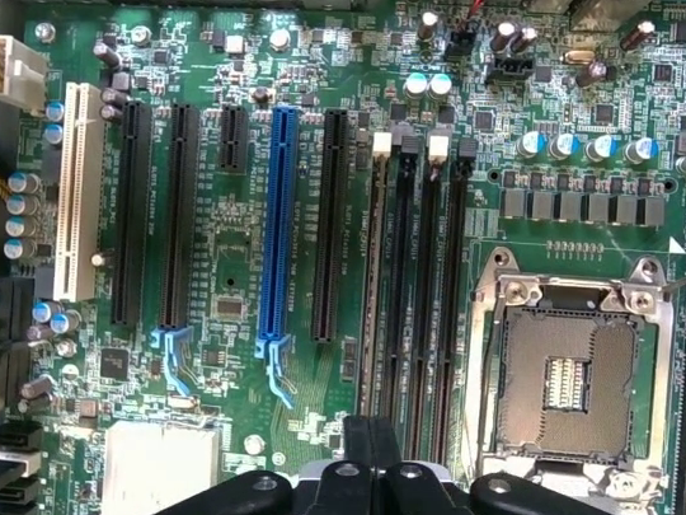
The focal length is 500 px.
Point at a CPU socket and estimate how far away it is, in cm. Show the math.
Location: (564, 375)
Endpoints: (465, 379), (669, 392)
Apparent span = √((669 - 465)² + (392 - 379)²) = 204 px
Physical span ≈ 7.9 cm
Depth = focal length × physical span / apparent span = 500 × 7.9 / 204 = 19.4 cm
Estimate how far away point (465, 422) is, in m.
0.197
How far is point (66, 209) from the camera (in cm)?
19.5
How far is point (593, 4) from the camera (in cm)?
17.5
